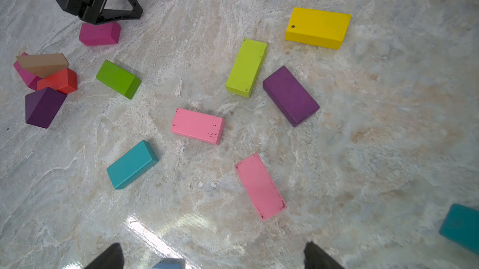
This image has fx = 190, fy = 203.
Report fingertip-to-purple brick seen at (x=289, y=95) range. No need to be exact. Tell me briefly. I'd put it at 7 inches.
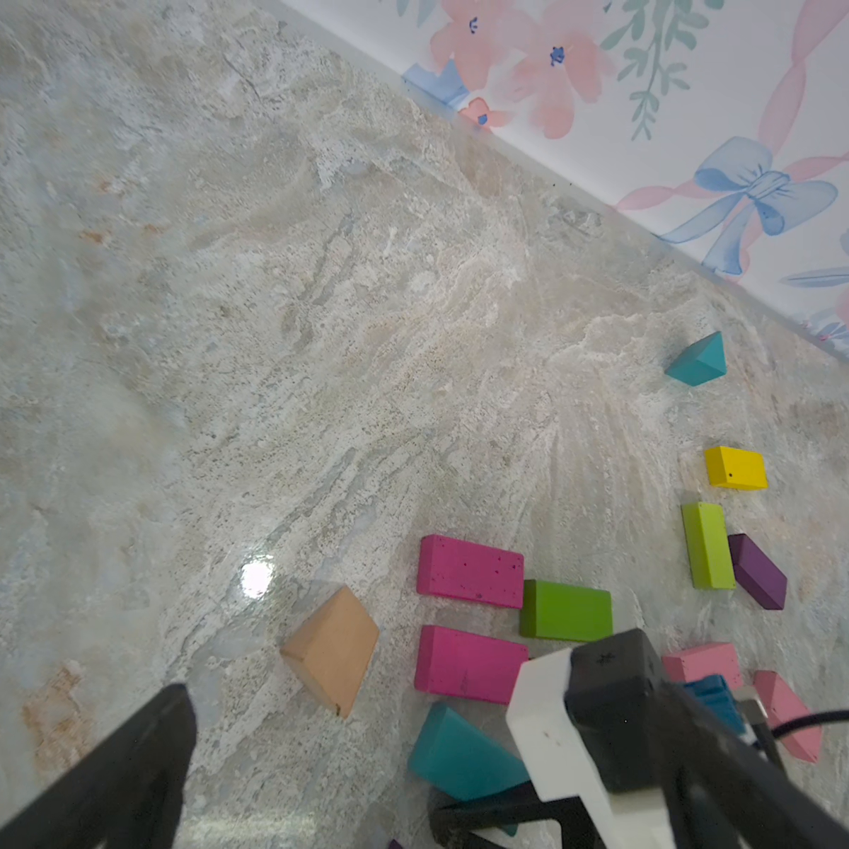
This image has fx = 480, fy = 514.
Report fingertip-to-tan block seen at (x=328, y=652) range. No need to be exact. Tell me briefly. I'd put it at 4 inches.
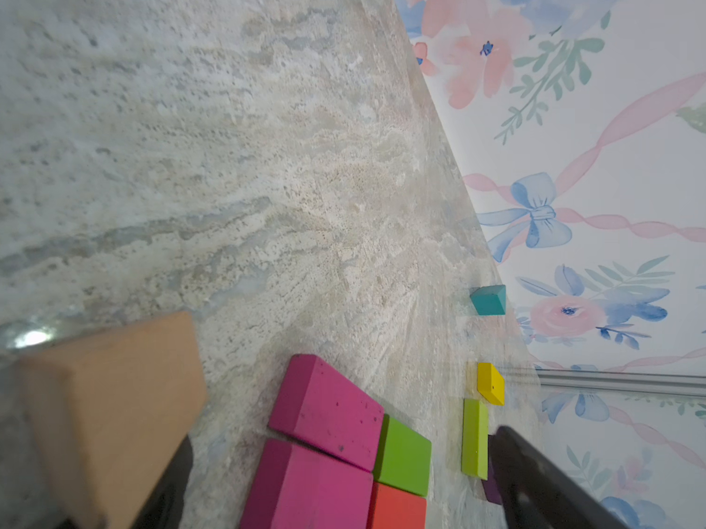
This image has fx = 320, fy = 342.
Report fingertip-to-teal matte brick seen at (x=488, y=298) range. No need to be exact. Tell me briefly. I'd put it at 12 inches.
